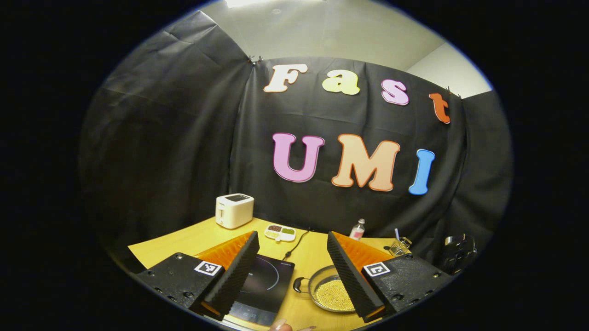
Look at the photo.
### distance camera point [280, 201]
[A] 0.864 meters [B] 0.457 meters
A

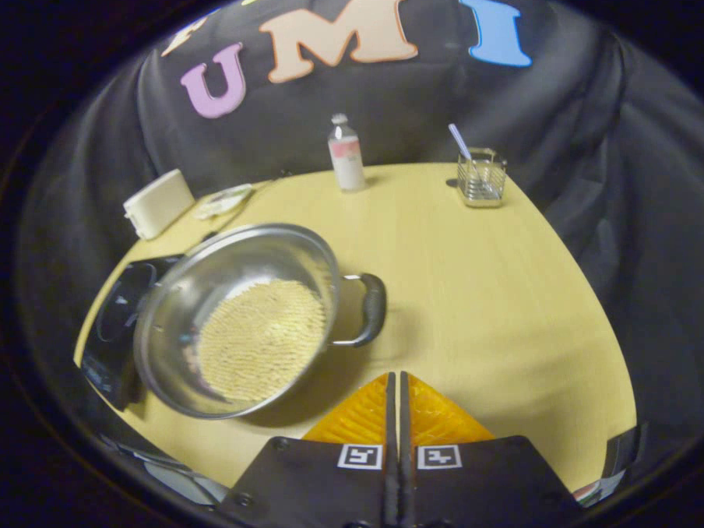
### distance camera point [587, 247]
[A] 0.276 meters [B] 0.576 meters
B

